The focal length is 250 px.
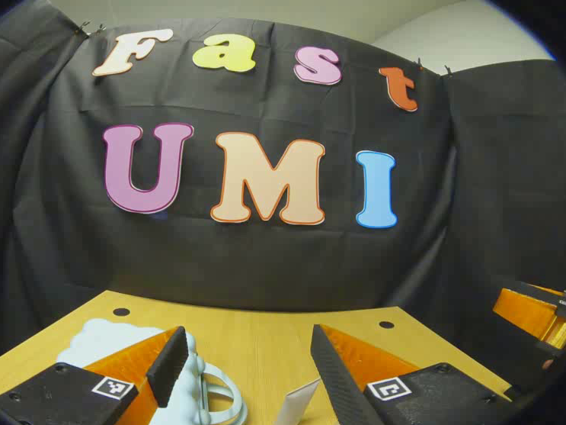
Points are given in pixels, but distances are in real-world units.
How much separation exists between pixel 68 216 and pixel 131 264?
29.8 cm

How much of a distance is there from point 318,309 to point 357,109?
76.2cm

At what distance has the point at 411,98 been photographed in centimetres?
77.0

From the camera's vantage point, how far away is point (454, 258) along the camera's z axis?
71.3 cm

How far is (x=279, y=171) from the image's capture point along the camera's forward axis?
67.7 centimetres

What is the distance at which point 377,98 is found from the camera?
742mm

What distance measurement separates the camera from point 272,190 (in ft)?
2.213

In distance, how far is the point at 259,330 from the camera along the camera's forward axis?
0.580 metres

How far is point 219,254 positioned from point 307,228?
10.62 inches

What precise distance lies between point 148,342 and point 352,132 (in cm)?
78.4

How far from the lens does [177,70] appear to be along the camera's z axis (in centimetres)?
60.1

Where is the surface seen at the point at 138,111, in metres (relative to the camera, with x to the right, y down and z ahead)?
(-0.420, -0.354, 0.580)

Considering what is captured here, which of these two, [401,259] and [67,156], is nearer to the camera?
[67,156]

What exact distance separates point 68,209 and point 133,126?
0.384 meters

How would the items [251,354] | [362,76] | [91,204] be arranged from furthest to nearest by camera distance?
[362,76], [91,204], [251,354]

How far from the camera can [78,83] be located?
51.4 cm

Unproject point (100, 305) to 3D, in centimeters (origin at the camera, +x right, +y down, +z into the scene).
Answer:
(-52.6, 30.7, 51.6)

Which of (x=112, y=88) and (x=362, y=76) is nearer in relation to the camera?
(x=112, y=88)

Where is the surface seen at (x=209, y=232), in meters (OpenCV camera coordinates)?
(-0.204, 0.062, 0.658)

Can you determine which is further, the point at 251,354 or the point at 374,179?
the point at 374,179

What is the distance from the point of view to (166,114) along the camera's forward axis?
60.0 cm

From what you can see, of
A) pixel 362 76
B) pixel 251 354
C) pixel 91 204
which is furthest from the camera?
pixel 362 76

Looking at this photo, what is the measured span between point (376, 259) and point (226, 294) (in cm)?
50.4
